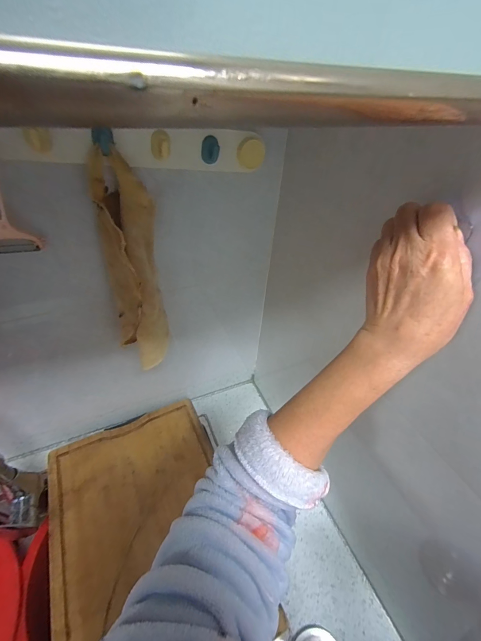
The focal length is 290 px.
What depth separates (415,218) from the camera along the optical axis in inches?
8.90

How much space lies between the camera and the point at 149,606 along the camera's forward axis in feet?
0.687

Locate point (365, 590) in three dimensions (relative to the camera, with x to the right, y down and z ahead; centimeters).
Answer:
(21.7, 46.9, 49.7)

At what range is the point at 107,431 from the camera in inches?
25.89

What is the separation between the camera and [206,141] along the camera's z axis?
1.230 feet

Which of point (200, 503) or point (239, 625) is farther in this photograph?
point (200, 503)

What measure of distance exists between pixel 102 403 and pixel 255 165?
1.820ft

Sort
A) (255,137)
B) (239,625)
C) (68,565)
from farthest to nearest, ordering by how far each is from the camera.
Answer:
(68,565)
(255,137)
(239,625)

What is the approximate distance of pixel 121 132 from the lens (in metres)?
0.337

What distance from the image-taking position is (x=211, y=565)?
224mm

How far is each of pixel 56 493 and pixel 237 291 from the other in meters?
0.523

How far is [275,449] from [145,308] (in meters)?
0.264

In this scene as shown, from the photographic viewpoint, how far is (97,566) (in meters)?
0.481

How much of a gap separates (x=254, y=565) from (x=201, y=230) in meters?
0.422

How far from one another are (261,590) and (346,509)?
440mm

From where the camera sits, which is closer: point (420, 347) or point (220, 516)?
point (420, 347)

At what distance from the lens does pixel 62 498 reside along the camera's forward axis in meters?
0.543

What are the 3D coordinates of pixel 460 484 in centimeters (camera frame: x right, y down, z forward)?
(23.0, 17.1, 30.0)

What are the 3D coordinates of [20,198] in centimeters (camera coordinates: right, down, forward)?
(-26.0, -14.5, 34.0)

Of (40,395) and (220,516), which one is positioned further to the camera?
(40,395)

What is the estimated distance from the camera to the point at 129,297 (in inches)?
16.18

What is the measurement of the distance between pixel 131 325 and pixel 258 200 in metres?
0.290

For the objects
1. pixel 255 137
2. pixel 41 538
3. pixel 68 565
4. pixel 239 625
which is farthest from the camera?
pixel 41 538
